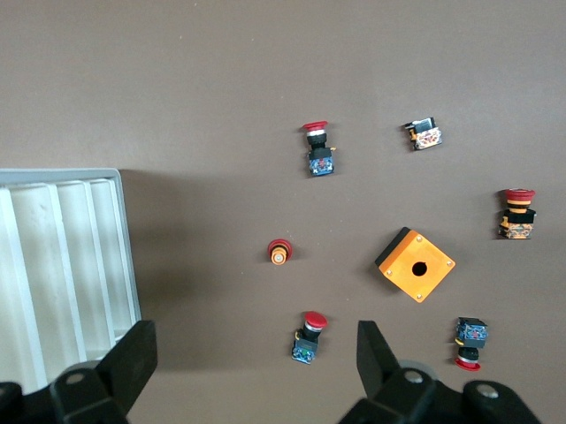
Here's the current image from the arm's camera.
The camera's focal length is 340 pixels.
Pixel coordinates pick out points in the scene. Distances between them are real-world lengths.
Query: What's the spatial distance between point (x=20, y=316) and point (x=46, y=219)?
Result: Best guess: 11.1cm.
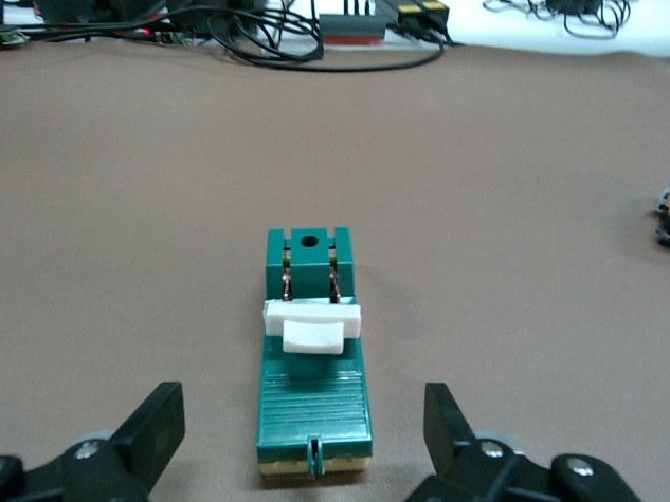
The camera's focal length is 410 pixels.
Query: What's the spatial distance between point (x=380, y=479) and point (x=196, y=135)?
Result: Best guess: 31.7cm.
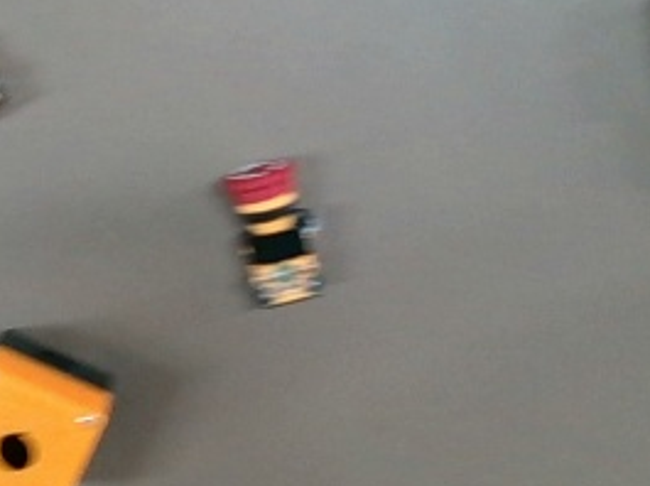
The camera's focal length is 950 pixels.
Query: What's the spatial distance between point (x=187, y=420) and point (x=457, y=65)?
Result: Best guess: 25.3cm.
